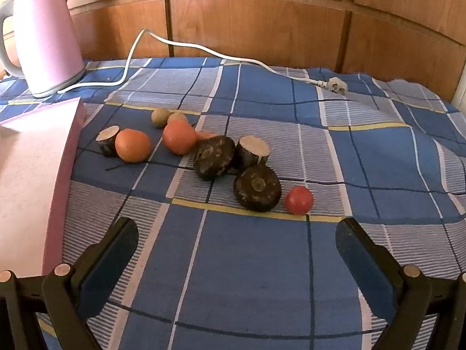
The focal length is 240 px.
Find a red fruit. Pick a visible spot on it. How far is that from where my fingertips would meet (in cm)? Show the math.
Where the fingertips would meet: pixel (239, 212), depth ~ 12.9 cm
Red fruit: pixel (299, 201), depth ~ 19.2 cm
Ahead = object depth - fingertip depth = 19.2 - 12.9 = 6.3 cm
Right of the fingertips ~ 5.1 cm
Down from the fingertips ~ 1.0 cm
Distance = sqrt(ahead**2 + right**2 + down**2) = sqrt(6.3**2 + 5.1**2 + 1.0**2) = 8.2 cm
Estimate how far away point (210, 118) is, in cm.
31.6
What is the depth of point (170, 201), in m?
0.21
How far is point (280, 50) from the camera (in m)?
0.48
